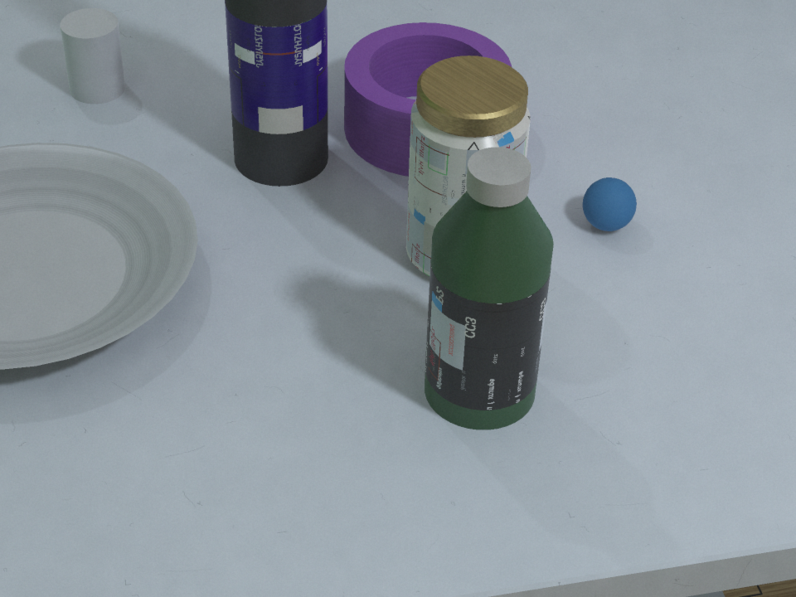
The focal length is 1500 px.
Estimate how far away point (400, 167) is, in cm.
94.4
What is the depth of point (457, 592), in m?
0.71
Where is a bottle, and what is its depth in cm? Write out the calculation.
Location: (487, 297)
Opposite edges: (429, 281), (546, 295)
Apparent size = √((546 - 429)² + (295 - 281)²) = 118 px
Actual size ≈ 5.8 cm
Depth = focal length · actual size / apparent size = 1500 · 5.8 / 118 = 73.7 cm
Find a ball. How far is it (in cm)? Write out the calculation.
Location: (609, 204)
Opposite edges: (590, 185), (628, 223)
Apparent size = √((628 - 590)² + (223 - 185)²) = 54 px
Actual size ≈ 3.2 cm
Depth = focal length · actual size / apparent size = 1500 · 3.2 / 54 = 88.9 cm
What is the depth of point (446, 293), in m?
0.73
